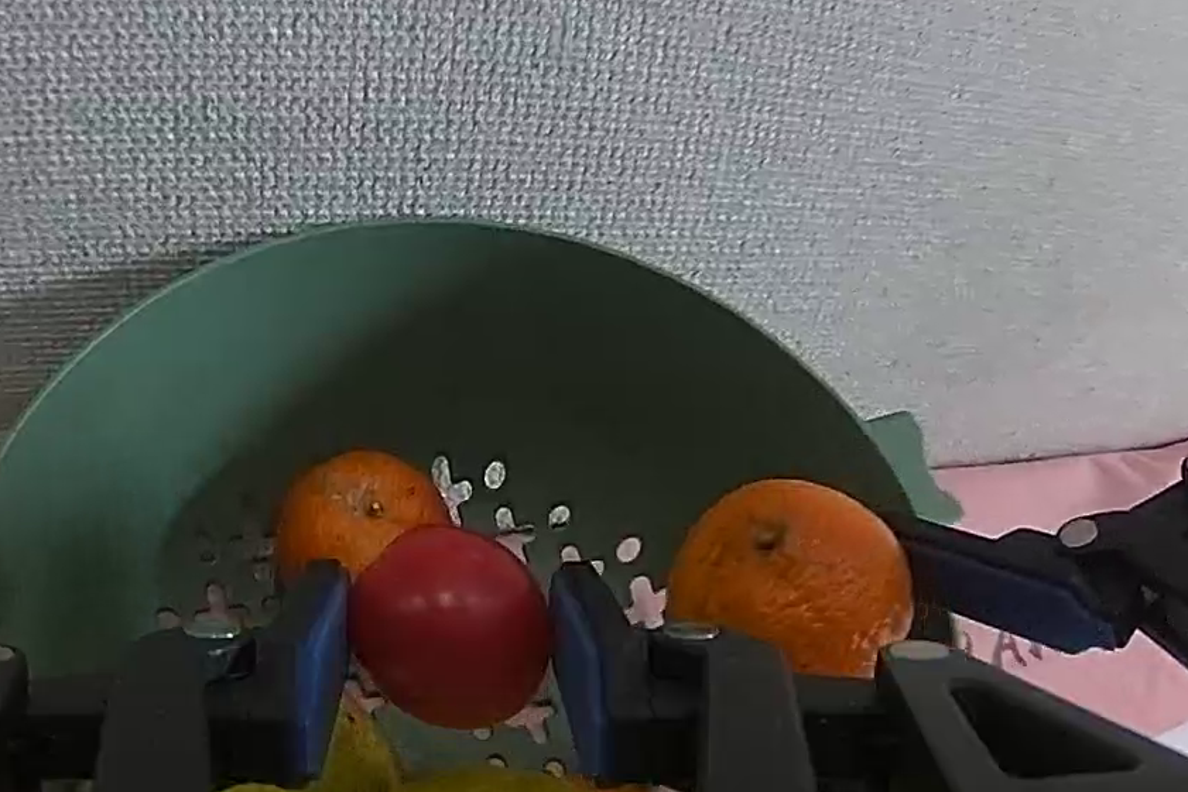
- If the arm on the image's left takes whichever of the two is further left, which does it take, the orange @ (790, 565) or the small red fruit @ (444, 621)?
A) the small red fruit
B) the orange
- A)
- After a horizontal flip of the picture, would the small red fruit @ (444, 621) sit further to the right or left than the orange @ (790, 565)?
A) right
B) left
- A)
